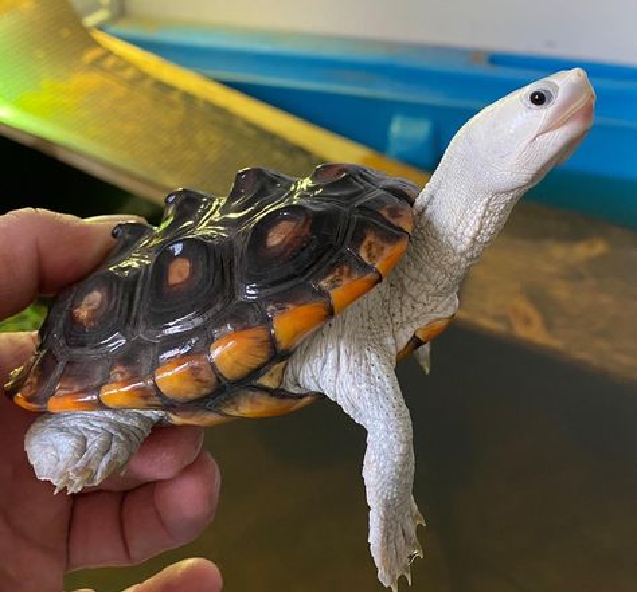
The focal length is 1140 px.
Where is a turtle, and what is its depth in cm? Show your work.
Pixel: (289, 302)
Edge pixels: (27, 443), (591, 121)
Span in the image = √((591 - 27)² + (443 - 121)²) = 649 px
Physical span ≈ 15.5 cm
Distance = focal length × physical span / span in the image = 1140 × 15.5 / 649 = 27.2 cm
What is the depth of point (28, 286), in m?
0.322
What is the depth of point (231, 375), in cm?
26.3
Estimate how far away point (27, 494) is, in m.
0.319
